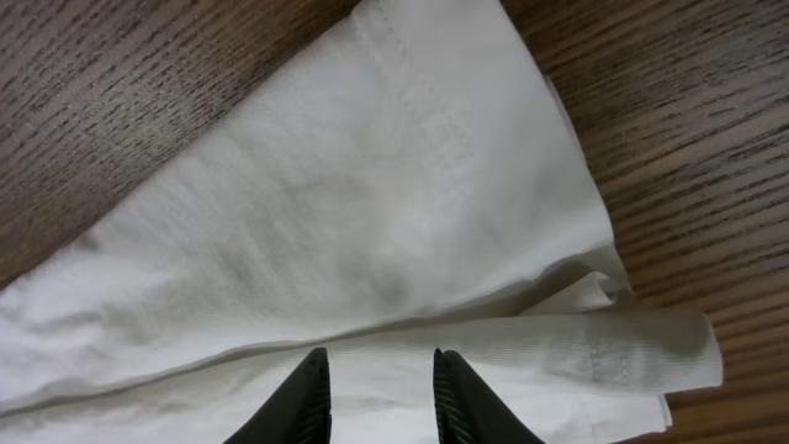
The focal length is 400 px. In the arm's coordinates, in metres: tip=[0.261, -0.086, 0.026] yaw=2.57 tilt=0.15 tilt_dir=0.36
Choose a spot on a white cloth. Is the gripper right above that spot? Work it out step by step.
White cloth: at (379, 210)
Going straight down, the gripper lands at: (400, 278)
Gap right in the picture ≈ -0.007 m
Gap up in the picture ≈ 0.023 m
Picture right, in the arm's axes = (cos(yaw), sin(yaw)) = (cos(2.57), sin(2.57)) = (-0.841, 0.541)
Picture up, in the arm's axes = (-sin(yaw), cos(yaw)) = (-0.541, -0.841)
Move = gap right · picture right + gap up · picture up = -0.007 · (-0.841, 0.541) + 0.023 · (-0.541, -0.841) = (-0.007, -0.023) m
Target = tip + move = (0.261, -0.086) + (-0.007, -0.023) = (0.254, -0.109) m
Distance to move = √((-0.007)² + (-0.023)²) = 0.024 m
Lined up (within 0.02 m)? 0.024 ≥ 0.02, so no
